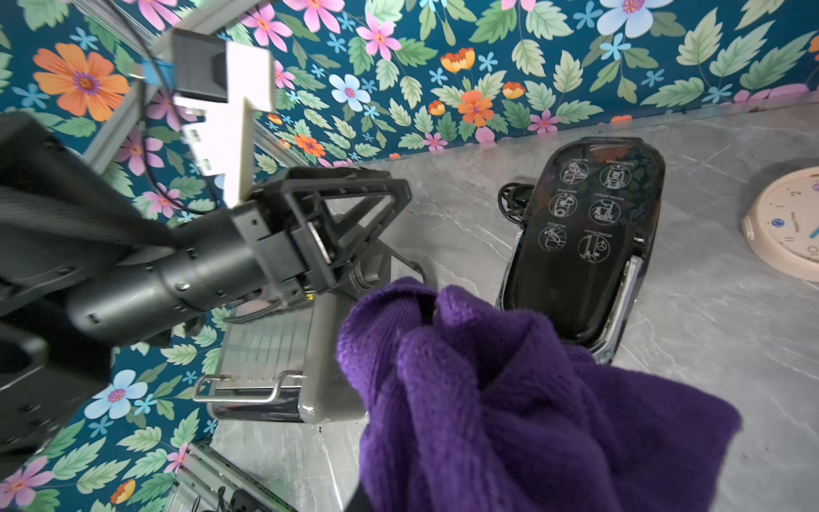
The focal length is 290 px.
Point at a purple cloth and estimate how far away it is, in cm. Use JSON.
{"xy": [467, 422], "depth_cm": 6.1}
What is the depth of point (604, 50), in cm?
42.6
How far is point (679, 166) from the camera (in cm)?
44.2
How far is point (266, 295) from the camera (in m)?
0.186
